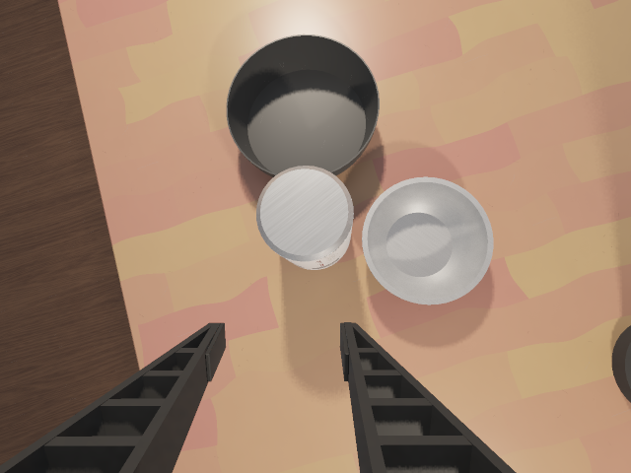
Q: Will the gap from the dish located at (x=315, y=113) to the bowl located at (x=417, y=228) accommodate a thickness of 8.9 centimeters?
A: No
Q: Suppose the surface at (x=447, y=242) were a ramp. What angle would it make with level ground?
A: 1°
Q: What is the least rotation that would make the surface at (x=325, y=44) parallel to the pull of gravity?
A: 4°
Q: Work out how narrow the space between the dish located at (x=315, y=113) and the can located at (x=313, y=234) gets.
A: 0.8 centimeters
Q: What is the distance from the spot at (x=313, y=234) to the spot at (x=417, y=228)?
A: 14.6 centimeters
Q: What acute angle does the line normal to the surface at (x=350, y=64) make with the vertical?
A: 80°
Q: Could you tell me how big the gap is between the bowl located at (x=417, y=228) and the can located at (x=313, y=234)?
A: 1.0 centimeters
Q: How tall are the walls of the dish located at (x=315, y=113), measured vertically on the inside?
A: 4.4 centimeters
